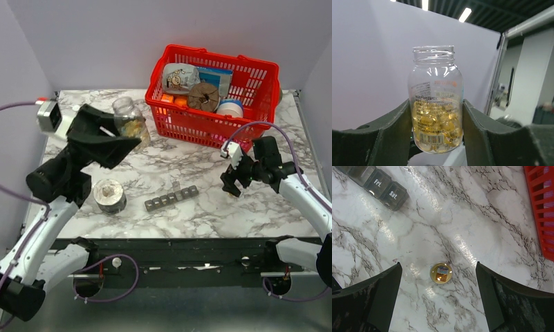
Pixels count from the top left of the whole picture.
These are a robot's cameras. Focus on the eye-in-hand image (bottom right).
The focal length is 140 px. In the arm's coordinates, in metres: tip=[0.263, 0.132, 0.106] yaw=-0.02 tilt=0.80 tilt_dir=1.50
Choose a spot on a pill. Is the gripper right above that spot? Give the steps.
Pill: at (440, 272)
Spot straight below the gripper: (437, 256)
Error right in the image: about 0.003 m
Error up in the image: about -0.025 m
Image right, in the arm's axes = (cos(yaw), sin(yaw)) = (cos(-0.02), sin(-0.02)) = (1.000, -0.020)
Image up, in the arm's axes = (-sin(yaw), cos(yaw)) = (0.020, 1.000)
Move = error right * image right + error up * image up = 0.003 * (1.000, -0.020) + (-0.025) * (0.020, 1.000) = (0.003, -0.025) m
Target = tip + move = (0.263, 0.132) + (0.003, -0.025) = (0.266, 0.107) m
Distance to move = sqrt(0.003^2 + (-0.025)^2) = 0.025 m
Lined up (within 0.02 m)? 0.025 >= 0.02, so no
